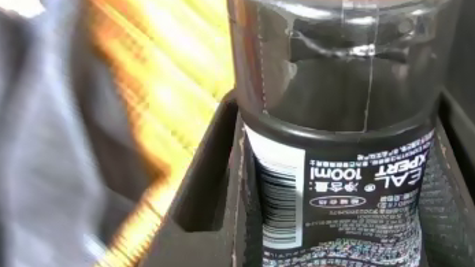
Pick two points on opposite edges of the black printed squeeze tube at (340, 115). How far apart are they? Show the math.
Real span ≈ 3.9 cm
Opposite edges: (245, 124), (435, 107)
Span in the image = √((435 − 245)² + (124 − 107)²) = 191 px
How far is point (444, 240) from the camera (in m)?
0.088
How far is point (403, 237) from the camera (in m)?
0.105
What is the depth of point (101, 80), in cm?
24.2
